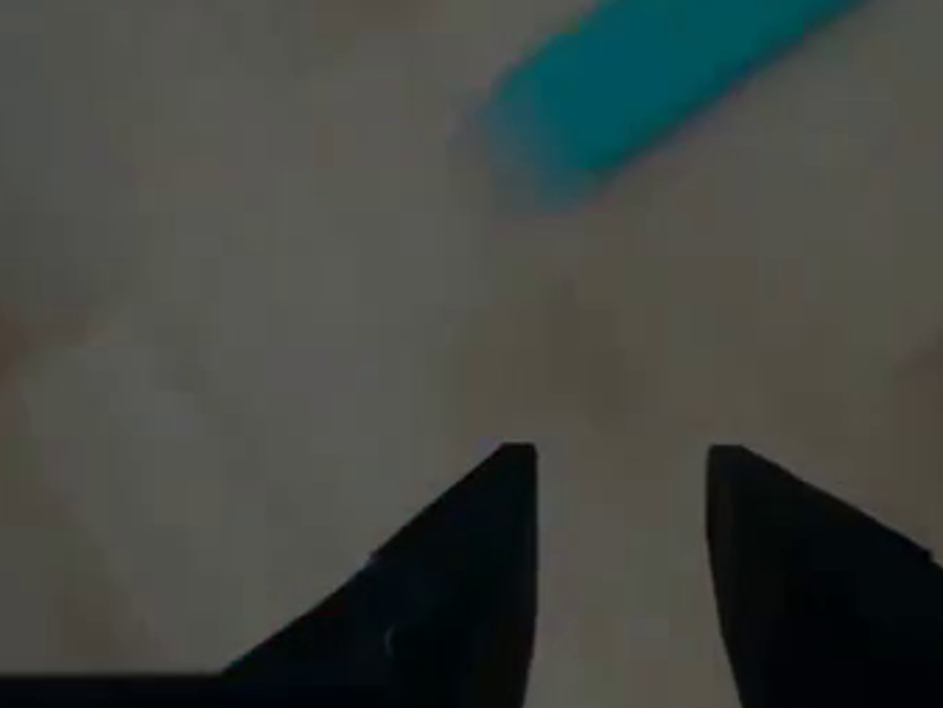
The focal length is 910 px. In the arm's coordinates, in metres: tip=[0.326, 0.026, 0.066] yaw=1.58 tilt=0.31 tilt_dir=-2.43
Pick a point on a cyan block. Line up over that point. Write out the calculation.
Cyan block: at (703, 12)
Spot straight below the gripper: (672, 365)
Error right in the picture ≈ 0.006 m
Error up in the picture ≈ 0.065 m
Picture right, in the arm's axes = (cos(yaw), sin(yaw)) = (cos(1.58), sin(1.58)) = (-0.009, 1.000)
Picture up, in the arm's axes = (-sin(yaw), cos(yaw)) = (-1.000, -0.009)
Move = error right × picture right + error up × picture up = 0.006 × (-0.009, 1.000) + 0.065 × (-1.000, -0.009) = (-0.065, 0.005) m
Target = tip + move = (0.326, 0.026) + (-0.065, 0.005) = (0.261, 0.031) m
Distance to move = √((-0.065)² + 0.005²) = 0.065 m
Lined up already (within 0.02 m)? 0.065 ≥ 0.02, so no
